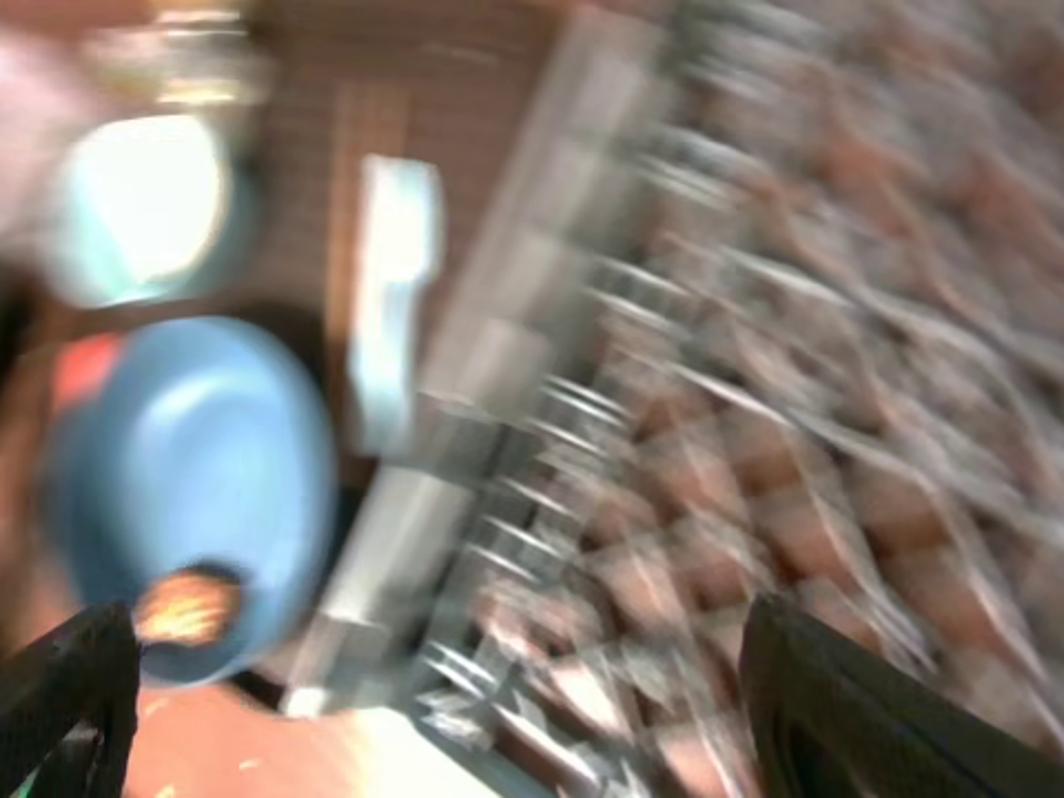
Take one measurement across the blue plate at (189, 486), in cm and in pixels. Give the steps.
Real size ≈ 19.4 cm
Edge pixels: (81, 594), (317, 393)
Apparent size = √((317 − 81)² + (594 − 393)²) = 310 px
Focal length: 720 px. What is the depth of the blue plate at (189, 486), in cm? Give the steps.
Depth = focal length × real size ÷ apparent size = 720 × 19.4 ÷ 310 = 45.1 cm
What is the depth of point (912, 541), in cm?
27.7
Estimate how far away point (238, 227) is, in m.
0.464
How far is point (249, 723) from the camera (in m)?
0.405
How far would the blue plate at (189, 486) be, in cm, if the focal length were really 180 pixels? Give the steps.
Depth = focal length × real size ÷ apparent size = 180 × 19.4 ÷ 310 = 11.3 cm
